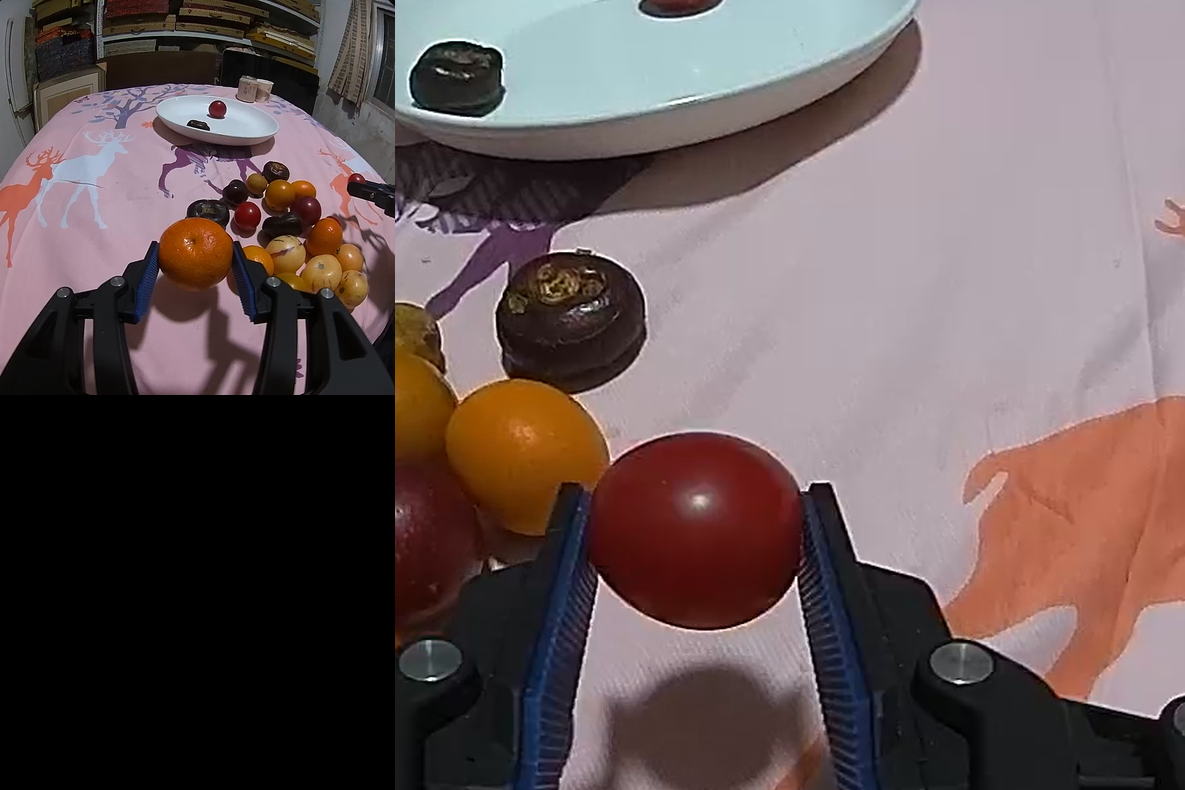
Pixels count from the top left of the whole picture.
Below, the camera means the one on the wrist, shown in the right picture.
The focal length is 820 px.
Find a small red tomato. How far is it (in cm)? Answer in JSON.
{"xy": [697, 527], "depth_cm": 10.8}
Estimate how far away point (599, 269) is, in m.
0.230
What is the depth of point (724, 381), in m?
0.217
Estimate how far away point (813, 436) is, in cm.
19.9
